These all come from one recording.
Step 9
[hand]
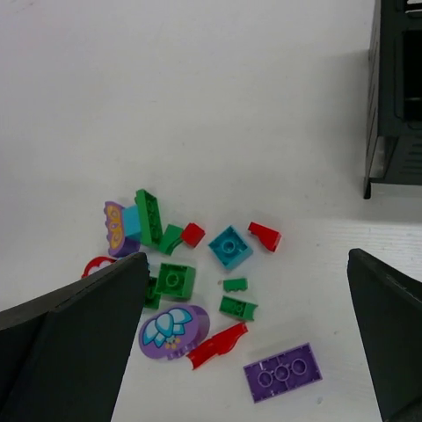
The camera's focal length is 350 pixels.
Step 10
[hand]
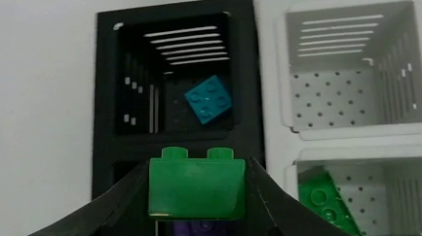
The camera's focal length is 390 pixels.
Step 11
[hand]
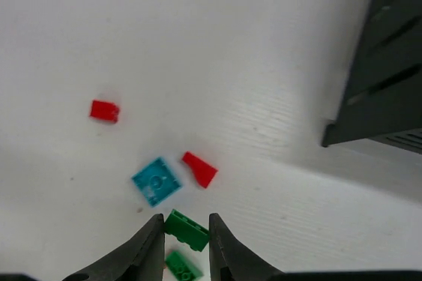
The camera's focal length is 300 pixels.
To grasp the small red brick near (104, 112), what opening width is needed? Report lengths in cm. About 1.7 cm
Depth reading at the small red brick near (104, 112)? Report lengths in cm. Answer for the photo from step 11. About 25.6 cm
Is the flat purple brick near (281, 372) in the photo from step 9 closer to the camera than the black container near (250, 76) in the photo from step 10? No
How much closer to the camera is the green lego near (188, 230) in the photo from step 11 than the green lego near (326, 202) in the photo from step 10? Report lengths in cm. 14.9 cm
